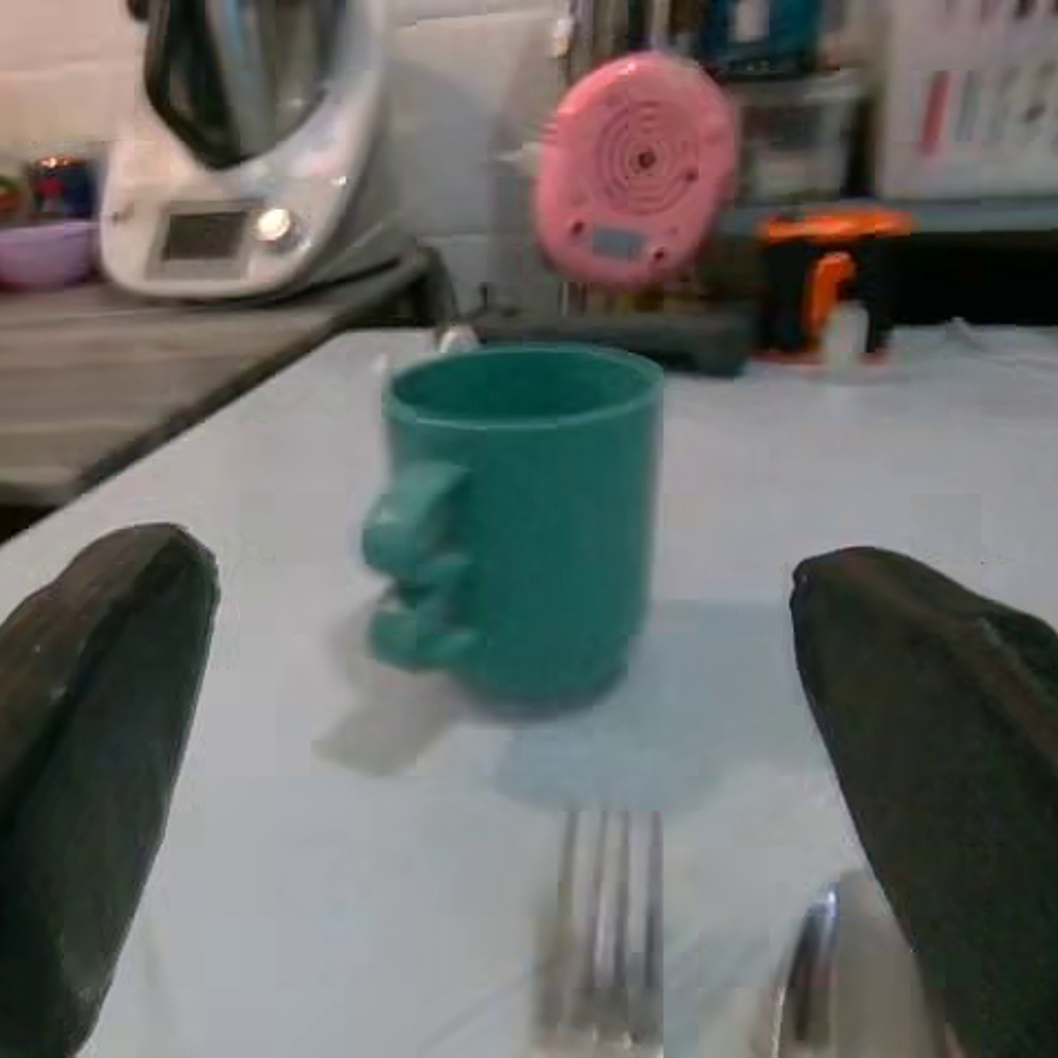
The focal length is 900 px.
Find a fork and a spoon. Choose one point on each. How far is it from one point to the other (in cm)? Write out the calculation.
Fork: at (605, 922), depth ≈ 18.8 cm
Spoon: at (840, 975), depth ≈ 15.4 cm
Offset in the image plane ≈ 3.4 cm
Depth offset = 18.8 - 15.4 = 3.4 cm
Total distance = sqrt(offset in the image plane^2 + depth offset^2) = sqrt(3.4^2 + 3.4^2) = 4.8 cm
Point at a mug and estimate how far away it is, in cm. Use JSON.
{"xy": [521, 523], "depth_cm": 22.1}
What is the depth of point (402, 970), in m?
0.184
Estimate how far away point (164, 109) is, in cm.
77.4
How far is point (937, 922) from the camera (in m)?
0.076
